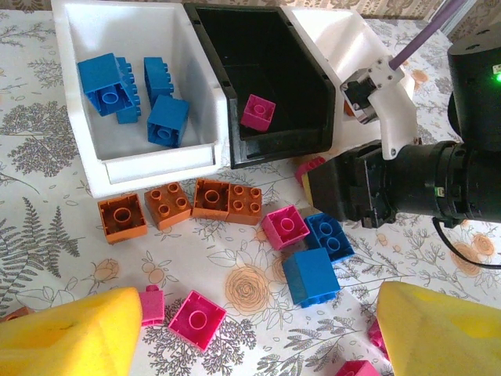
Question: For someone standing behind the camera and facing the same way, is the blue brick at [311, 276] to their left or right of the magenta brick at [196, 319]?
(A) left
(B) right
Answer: (B) right

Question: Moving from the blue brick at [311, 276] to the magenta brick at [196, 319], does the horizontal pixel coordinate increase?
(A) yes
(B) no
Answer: (B) no

